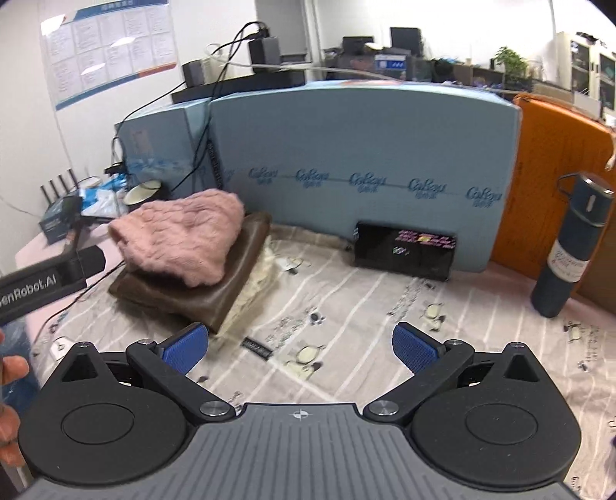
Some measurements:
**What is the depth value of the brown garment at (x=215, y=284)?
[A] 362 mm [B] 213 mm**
A

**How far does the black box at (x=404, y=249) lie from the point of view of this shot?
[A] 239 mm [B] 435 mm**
B

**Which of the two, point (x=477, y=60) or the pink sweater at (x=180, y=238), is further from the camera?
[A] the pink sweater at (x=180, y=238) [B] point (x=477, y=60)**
B

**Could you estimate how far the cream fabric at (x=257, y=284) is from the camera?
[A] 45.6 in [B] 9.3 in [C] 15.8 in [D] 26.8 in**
C

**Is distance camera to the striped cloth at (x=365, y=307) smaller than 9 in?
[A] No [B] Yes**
A

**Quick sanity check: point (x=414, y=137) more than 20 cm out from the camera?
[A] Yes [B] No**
A

